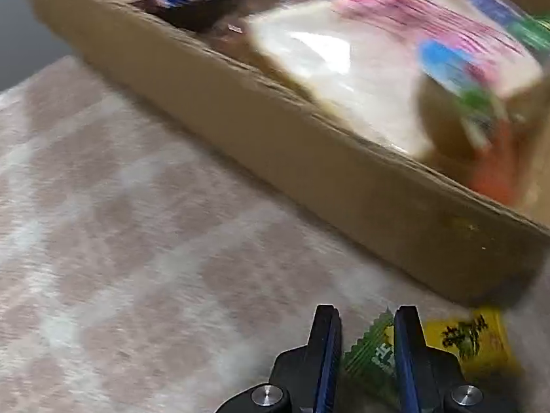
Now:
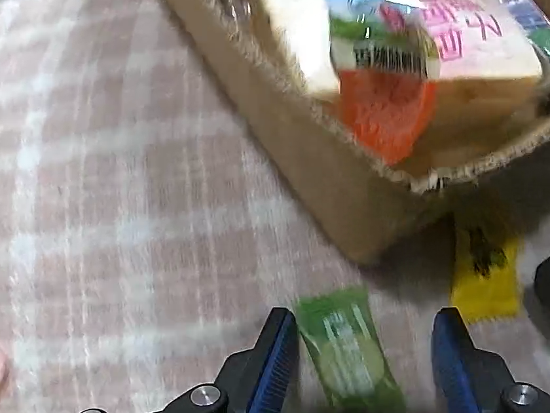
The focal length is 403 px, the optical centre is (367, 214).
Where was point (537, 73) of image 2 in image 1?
[539, 71]
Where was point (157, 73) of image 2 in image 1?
[167, 183]
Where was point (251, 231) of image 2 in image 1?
[357, 312]
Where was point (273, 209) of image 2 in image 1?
[366, 282]
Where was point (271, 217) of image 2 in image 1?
[368, 291]
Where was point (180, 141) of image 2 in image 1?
[236, 249]
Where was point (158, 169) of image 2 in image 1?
[228, 289]
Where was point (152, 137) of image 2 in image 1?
[202, 257]
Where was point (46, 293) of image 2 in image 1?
out of view
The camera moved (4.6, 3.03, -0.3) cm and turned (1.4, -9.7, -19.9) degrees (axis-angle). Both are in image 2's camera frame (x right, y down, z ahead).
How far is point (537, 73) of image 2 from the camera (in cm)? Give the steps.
Match in image 1: (539, 71)
Lens distortion: too large to triangulate
Estimated depth ≈ 13.9 cm
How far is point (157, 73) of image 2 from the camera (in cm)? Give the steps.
Match in image 1: (167, 183)
Lens distortion: too large to triangulate
Estimated depth ≈ 14.5 cm
